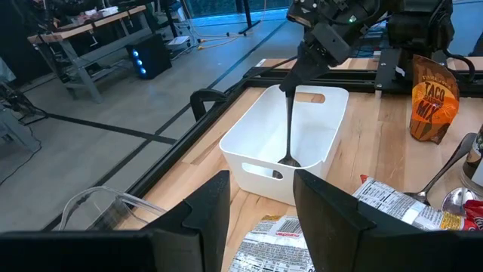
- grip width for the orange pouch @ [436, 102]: 67mm
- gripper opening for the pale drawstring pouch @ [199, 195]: can't see any pale drawstring pouch
